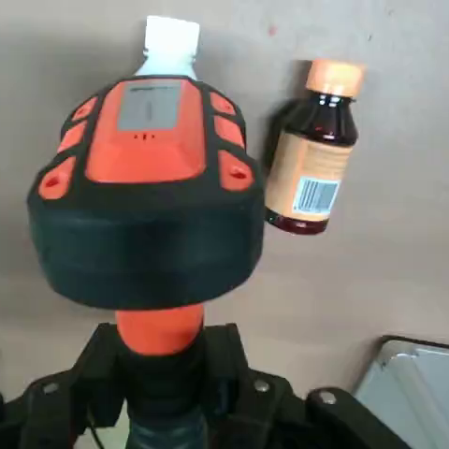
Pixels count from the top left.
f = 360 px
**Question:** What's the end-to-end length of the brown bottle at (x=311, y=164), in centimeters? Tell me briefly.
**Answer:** I'd guess 9.9 centimetres.

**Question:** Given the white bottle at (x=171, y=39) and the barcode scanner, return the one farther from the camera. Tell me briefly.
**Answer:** The white bottle, by depth.

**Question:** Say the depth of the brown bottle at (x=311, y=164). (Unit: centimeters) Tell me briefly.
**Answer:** Its depth is about 20.6 centimetres.

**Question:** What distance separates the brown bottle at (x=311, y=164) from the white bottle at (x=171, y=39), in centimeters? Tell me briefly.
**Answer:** The distance is about 10.2 centimetres.

